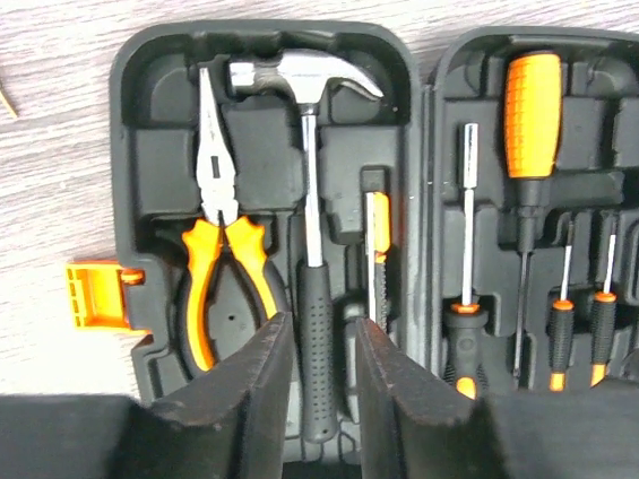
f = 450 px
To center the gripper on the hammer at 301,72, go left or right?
left
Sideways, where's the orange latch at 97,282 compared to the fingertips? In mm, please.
left 120
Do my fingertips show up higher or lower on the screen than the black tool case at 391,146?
lower
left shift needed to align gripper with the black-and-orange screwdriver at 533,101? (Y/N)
N
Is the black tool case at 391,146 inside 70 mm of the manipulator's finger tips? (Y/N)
N
